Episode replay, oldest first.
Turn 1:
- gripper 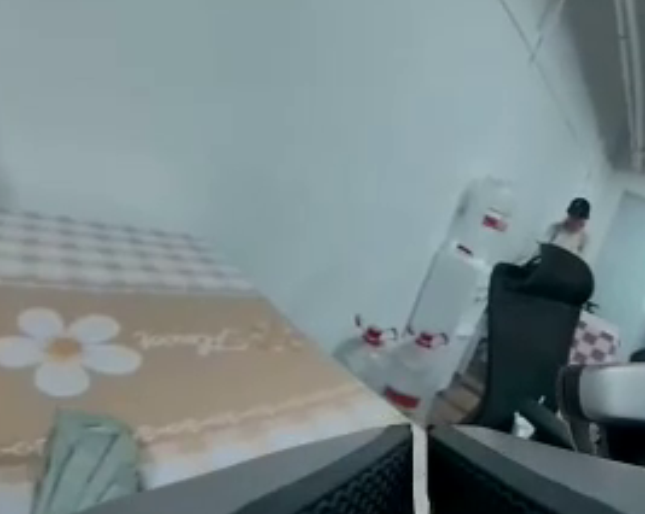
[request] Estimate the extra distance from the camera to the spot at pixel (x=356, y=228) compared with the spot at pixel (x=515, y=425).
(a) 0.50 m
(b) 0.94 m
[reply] a
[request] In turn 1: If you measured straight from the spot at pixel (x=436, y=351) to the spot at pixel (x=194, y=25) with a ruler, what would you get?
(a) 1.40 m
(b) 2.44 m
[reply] a
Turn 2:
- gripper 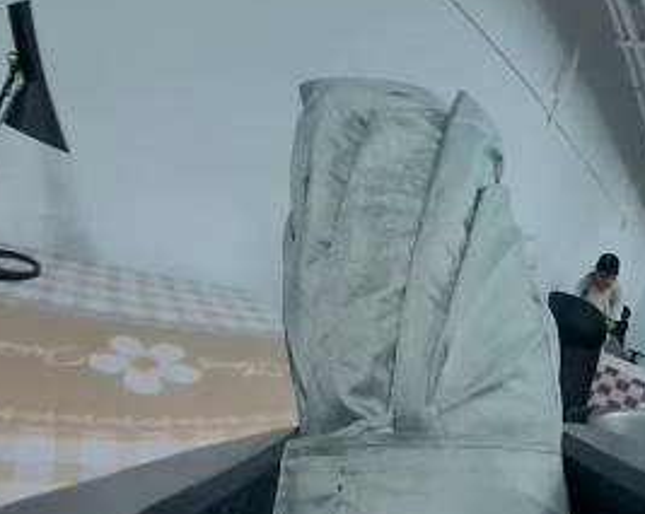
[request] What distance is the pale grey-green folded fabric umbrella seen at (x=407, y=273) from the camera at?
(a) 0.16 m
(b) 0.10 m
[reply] b
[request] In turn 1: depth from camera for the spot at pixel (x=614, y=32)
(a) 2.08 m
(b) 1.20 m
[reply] a
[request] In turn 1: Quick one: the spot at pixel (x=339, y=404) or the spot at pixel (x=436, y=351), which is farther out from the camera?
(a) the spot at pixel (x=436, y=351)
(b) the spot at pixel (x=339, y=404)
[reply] a
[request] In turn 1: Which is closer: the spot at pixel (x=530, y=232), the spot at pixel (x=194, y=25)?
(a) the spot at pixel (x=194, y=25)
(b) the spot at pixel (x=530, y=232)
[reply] a
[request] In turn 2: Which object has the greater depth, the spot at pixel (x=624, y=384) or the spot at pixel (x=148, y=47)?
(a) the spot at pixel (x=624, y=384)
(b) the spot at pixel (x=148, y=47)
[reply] a
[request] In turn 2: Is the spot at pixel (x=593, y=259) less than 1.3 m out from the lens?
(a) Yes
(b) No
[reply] b
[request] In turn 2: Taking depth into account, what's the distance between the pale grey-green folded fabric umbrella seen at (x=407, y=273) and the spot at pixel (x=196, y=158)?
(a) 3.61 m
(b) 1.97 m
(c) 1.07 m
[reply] c
